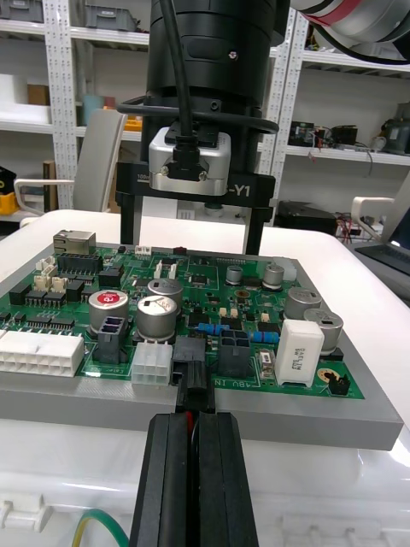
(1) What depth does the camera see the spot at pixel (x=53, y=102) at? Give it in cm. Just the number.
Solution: 215.5
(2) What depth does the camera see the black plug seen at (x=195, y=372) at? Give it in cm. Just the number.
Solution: 12.0
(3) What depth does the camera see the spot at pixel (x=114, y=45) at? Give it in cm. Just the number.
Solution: 223.2
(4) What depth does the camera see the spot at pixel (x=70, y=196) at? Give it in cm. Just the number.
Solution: 237.9
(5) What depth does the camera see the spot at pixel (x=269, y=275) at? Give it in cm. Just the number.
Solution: 21.4
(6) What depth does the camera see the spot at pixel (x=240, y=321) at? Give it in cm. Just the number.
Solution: 17.3
